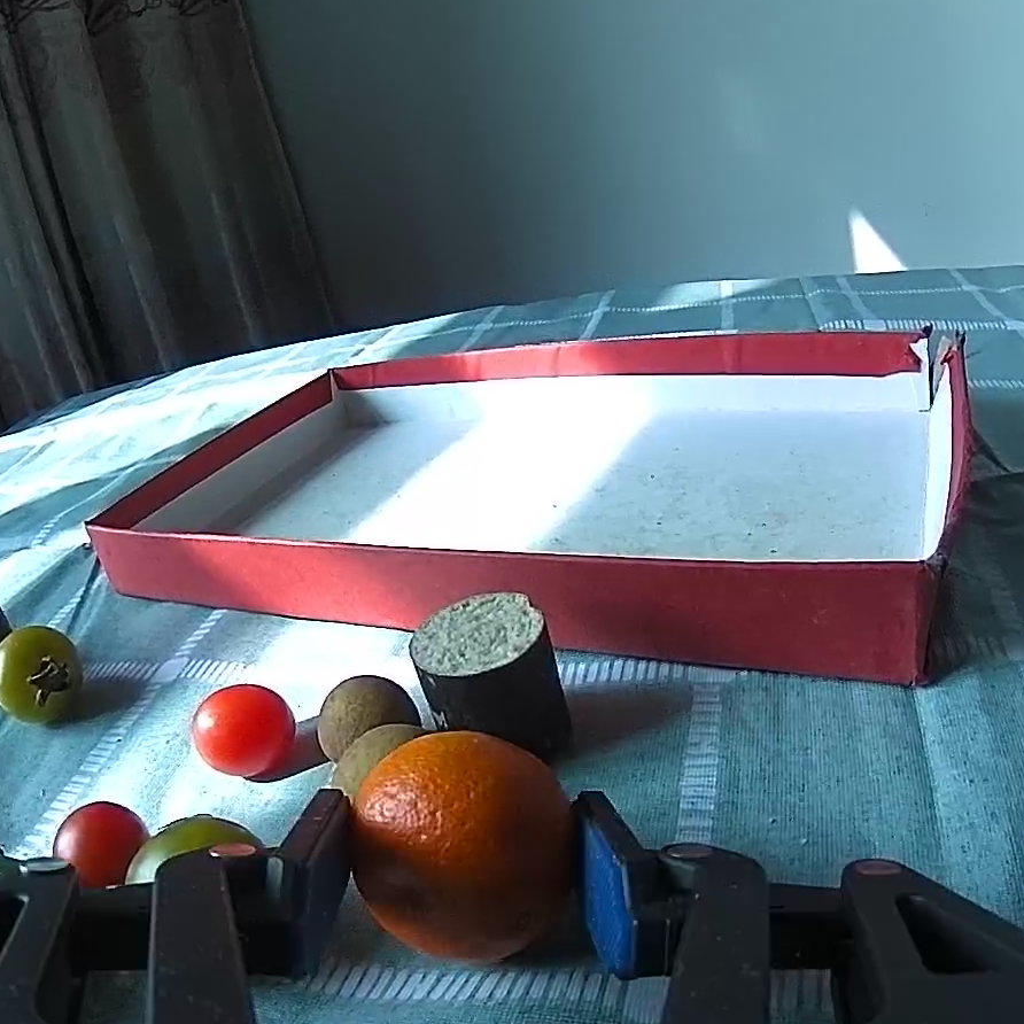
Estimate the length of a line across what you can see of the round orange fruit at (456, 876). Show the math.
Physical size ~ 3.6 cm
Edges: (456, 731), (456, 960)
Size in the image = 960 - 731 = 229 px
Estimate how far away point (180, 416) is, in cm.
58.7
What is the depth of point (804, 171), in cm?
91.9
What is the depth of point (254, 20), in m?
1.168
